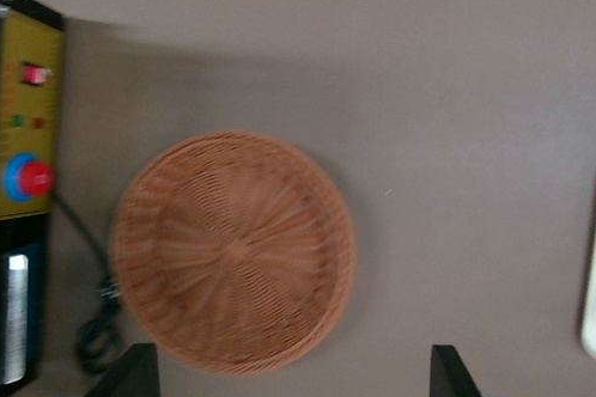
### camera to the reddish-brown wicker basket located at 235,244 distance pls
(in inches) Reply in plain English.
The reddish-brown wicker basket located at 235,244 is at a depth of 23.1 in.

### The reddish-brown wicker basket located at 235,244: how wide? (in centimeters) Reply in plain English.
The reddish-brown wicker basket located at 235,244 is roughly 28.8 cm across.

